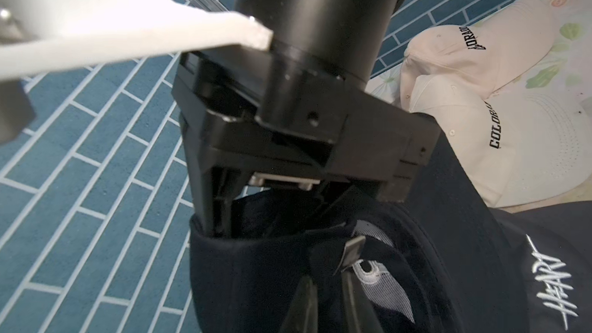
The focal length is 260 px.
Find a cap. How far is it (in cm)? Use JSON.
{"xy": [491, 52], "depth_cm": 46.2}
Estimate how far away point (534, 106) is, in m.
0.39
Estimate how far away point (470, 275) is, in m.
0.16
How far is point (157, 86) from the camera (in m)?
0.51
